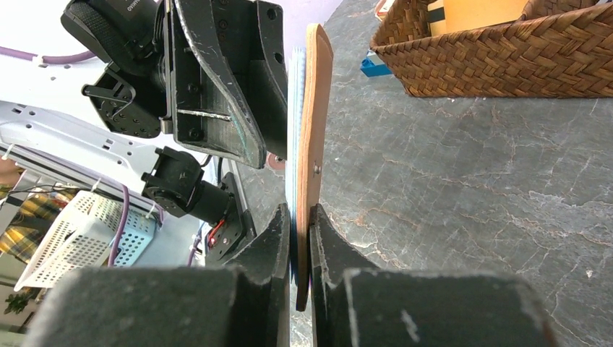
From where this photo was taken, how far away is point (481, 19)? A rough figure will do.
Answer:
As far as I can tell, point (481, 19) is 30cm from the camera.
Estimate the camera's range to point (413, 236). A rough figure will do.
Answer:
Point (413, 236) appears at a camera distance of 27cm.
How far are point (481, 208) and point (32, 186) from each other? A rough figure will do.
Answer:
Point (481, 208) and point (32, 186) sit about 89cm from each other.
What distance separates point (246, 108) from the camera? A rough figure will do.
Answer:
From where the picture was taken, point (246, 108) is about 17cm away.
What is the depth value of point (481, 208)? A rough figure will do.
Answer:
The distance between the lens and point (481, 208) is 24cm.
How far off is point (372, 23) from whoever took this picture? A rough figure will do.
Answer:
Looking through the camera, point (372, 23) is about 52cm away.
